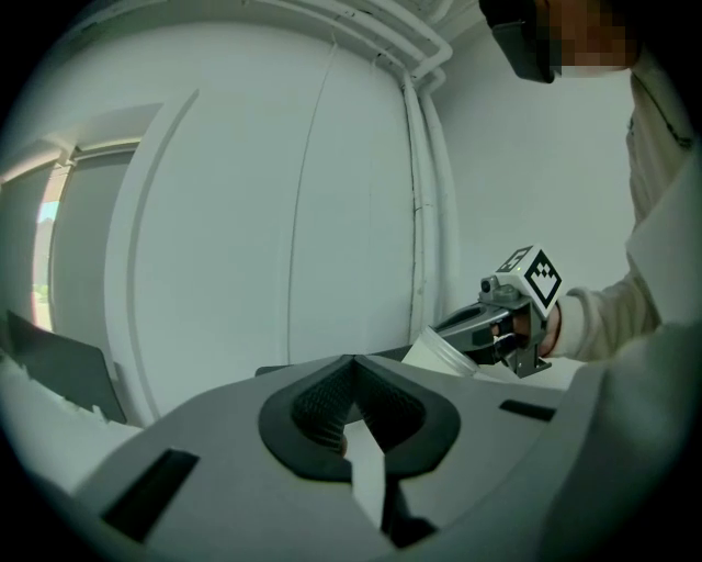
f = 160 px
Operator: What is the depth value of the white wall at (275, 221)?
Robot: approximately 44.0 cm
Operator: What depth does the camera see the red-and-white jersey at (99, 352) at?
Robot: red-and-white jersey not visible
